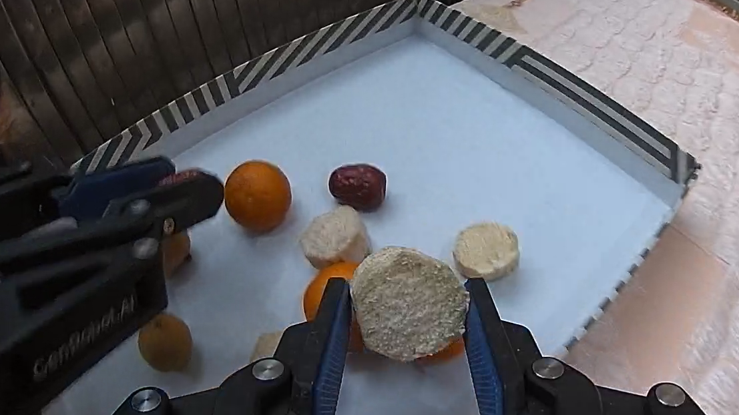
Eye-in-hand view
If the orange at pixel [256, 190] is the target, which direction of camera turn would correct the aim, left or right? Left.
To centre the orange at pixel [256, 190] by trimming the frame, which side should I trim, left or right? Right.
